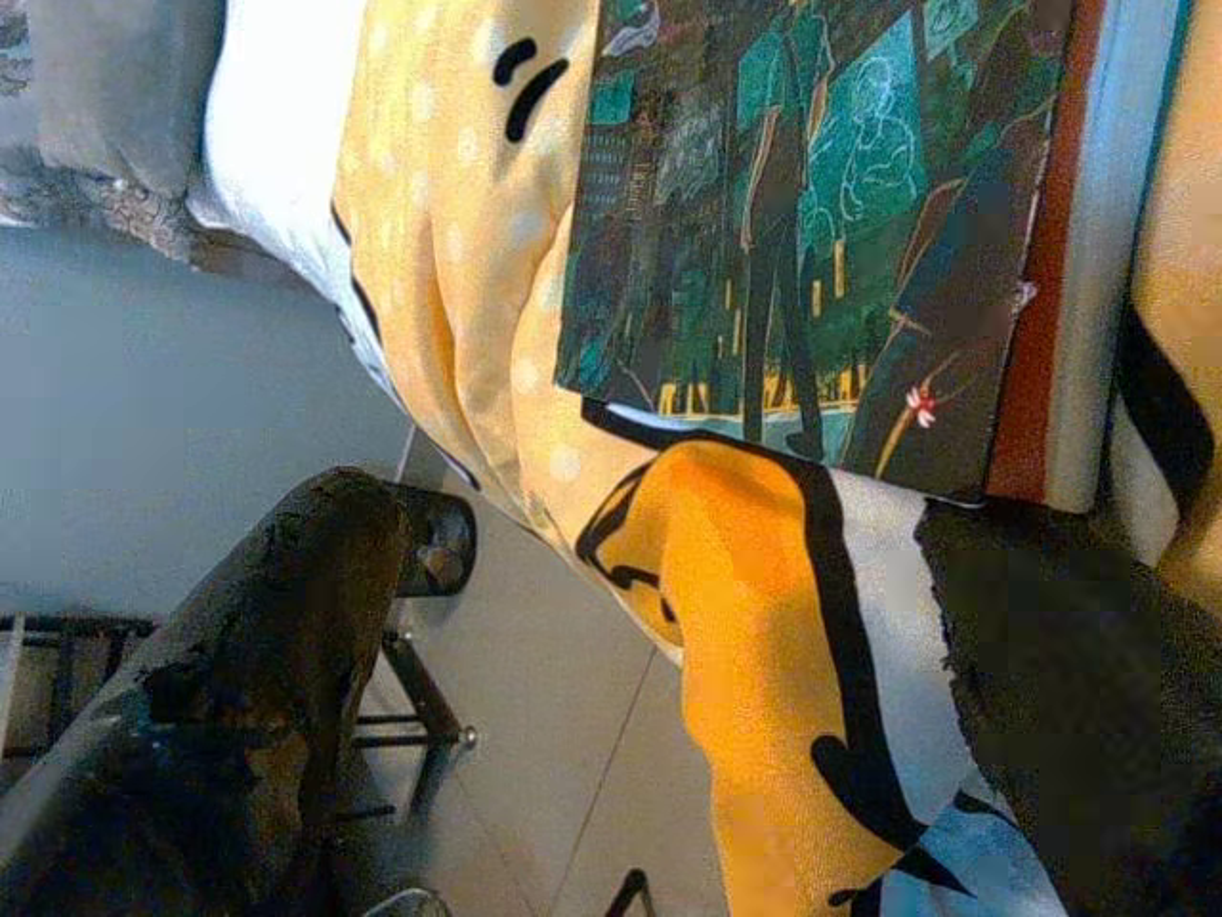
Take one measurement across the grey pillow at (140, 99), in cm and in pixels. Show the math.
Real size ≈ 19.5 cm
Opposite edges: (37, 99), (205, 99)
Apparent size = 205 - 37 = 168 px
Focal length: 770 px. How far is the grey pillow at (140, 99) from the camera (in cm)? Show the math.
Depth = focal length * real size / apparent size = 770 * 19.5 / 168 = 89.4 cm
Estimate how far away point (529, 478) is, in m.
0.226
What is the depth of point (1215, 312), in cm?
7.8
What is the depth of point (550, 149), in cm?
20.3
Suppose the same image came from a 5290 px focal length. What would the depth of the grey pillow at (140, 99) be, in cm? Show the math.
Depth = focal length * real size / apparent size = 5290 * 19.5 / 168 = 614.0 cm
